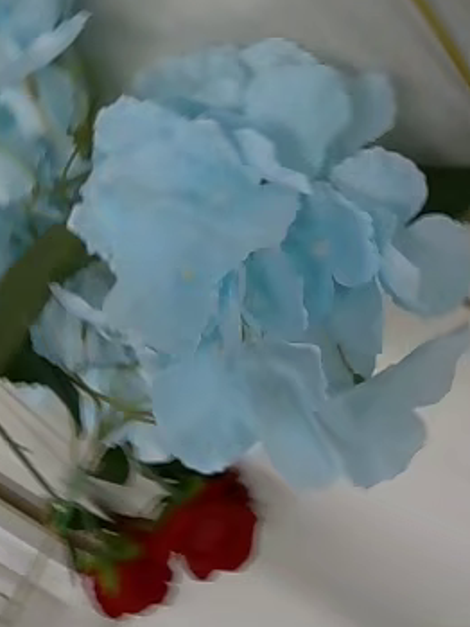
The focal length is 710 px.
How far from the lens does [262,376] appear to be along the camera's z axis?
225 mm

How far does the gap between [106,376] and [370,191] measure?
8.35 inches

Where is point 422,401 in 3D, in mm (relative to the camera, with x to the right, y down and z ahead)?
(62, 29, 239)

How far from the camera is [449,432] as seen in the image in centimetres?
40.8

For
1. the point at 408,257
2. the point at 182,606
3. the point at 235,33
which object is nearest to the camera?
the point at 408,257

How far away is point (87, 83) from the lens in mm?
312

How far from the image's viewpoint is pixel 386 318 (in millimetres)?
358

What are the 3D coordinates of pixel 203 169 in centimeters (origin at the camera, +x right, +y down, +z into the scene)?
(-1.0, -4.7, 22.6)

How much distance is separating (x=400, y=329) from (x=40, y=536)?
0.510 m

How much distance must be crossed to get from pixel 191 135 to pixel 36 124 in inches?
2.92

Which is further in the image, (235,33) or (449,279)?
(235,33)

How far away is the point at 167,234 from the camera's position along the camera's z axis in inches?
8.96

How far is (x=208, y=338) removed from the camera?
0.747ft

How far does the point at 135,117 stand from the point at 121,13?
74 millimetres

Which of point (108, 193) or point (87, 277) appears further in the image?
point (87, 277)

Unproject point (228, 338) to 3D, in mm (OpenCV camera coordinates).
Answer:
(-2, 8, 224)

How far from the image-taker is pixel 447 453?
42.5 cm

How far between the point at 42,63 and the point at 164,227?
0.082 m

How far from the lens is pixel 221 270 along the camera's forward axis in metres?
0.220

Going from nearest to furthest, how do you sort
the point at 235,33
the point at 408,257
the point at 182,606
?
the point at 408,257 < the point at 235,33 < the point at 182,606

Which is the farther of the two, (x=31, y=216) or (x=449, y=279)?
(x=31, y=216)

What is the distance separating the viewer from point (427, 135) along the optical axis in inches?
10.82

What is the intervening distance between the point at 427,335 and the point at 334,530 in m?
0.246
